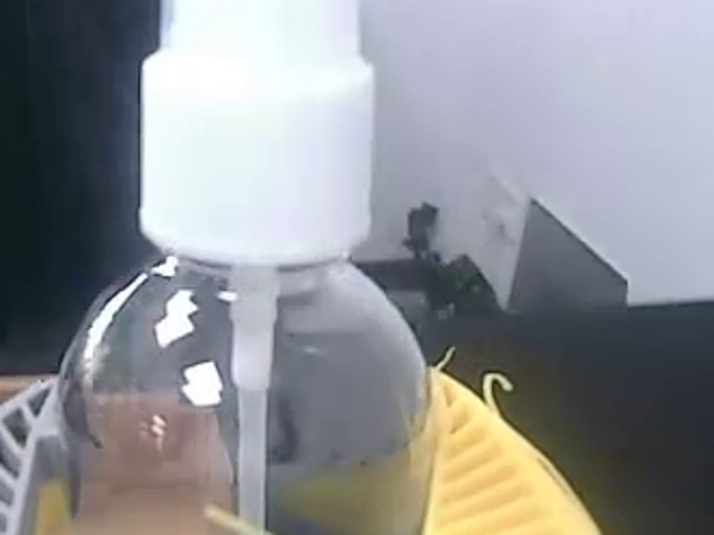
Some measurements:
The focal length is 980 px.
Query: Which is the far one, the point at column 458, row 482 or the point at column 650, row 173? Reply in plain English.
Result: Between the point at column 458, row 482 and the point at column 650, row 173, the greater distance from the camera belongs to the point at column 650, row 173.
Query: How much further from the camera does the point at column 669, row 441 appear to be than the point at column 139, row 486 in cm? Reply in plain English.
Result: The range offset of the point at column 669, row 441 beyond the point at column 139, row 486 is 34.6 cm.
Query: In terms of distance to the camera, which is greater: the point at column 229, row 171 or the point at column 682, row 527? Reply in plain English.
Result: Depth comparison of the point at column 229, row 171 and the point at column 682, row 527: the farther is the point at column 682, row 527.
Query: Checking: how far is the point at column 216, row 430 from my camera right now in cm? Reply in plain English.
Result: From where the picture was taken, the point at column 216, row 430 is about 10.1 cm away.
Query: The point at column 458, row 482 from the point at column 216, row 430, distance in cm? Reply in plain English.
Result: Between the point at column 458, row 482 and the point at column 216, row 430, the distance is 2.8 cm.
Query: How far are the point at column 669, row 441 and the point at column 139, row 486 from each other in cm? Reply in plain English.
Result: As the crow flies, the point at column 669, row 441 to the point at column 139, row 486 is 38.3 cm.
